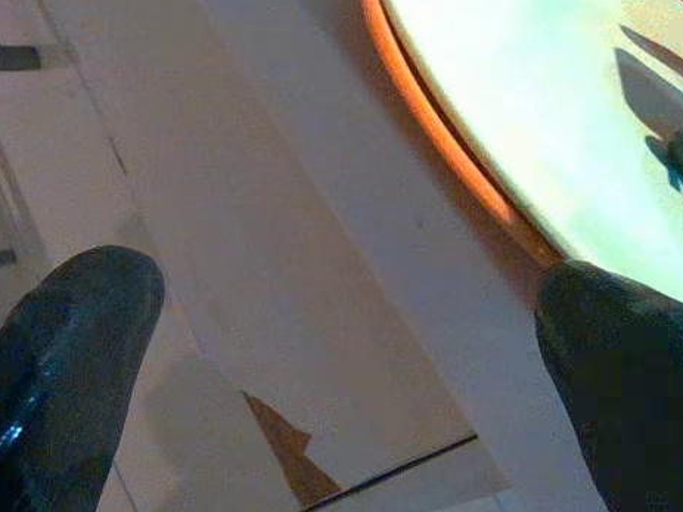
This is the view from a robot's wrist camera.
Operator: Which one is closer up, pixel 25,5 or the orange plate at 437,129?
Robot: the orange plate at 437,129
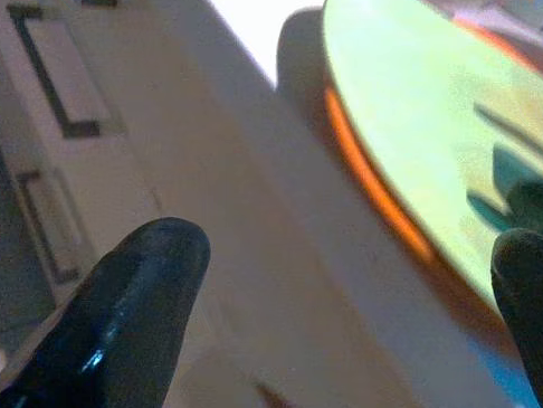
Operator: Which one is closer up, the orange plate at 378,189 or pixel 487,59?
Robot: the orange plate at 378,189
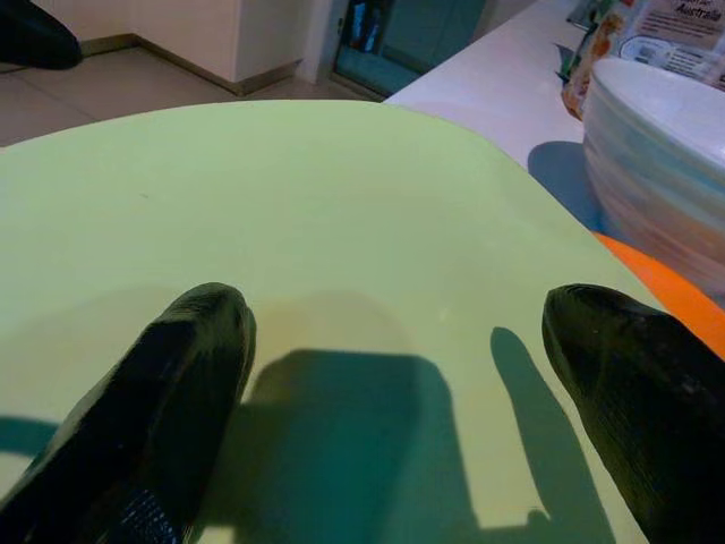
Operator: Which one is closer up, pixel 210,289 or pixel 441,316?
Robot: pixel 210,289
